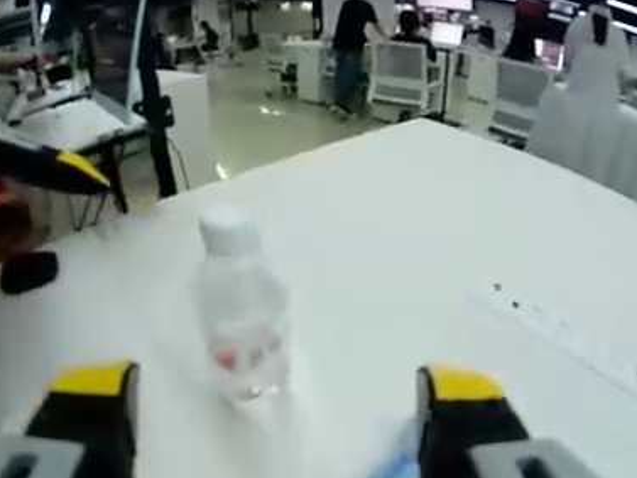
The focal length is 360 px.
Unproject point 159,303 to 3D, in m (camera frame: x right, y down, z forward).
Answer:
(-0.173, 0.074, 0.361)

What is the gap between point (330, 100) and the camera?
390.7 cm

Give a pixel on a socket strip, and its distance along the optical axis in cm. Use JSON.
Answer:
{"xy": [563, 335], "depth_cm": 32.3}

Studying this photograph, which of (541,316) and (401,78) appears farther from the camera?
(401,78)

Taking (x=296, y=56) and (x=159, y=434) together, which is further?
(x=296, y=56)

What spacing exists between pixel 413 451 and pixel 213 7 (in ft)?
20.002

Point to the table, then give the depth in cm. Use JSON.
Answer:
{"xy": [428, 225], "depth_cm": 50.7}

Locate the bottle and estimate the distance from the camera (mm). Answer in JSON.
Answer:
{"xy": [239, 309], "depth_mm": 195}

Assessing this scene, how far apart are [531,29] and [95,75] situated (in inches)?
116.64

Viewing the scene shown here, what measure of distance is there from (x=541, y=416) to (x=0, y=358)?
547 millimetres

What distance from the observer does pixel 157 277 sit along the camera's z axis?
0.397 meters

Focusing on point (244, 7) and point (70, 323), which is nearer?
point (70, 323)

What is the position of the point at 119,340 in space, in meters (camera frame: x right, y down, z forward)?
(-0.200, 0.108, 0.311)

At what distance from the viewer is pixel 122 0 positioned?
1.349 feet

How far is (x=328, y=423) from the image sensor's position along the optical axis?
0.260m

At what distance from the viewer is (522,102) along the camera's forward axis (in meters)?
1.929

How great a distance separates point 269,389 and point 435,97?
134.40 inches

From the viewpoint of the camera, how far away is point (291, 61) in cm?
417.8

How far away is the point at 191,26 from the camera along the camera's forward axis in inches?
186.80

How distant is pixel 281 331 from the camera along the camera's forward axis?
22.6cm
